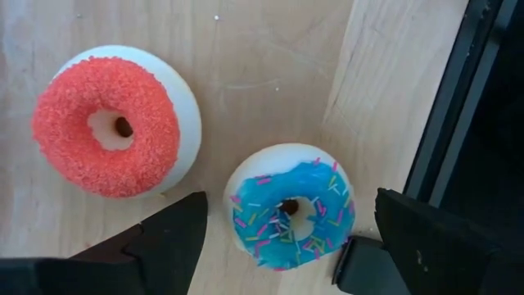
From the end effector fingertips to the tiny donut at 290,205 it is 0.007 metres.
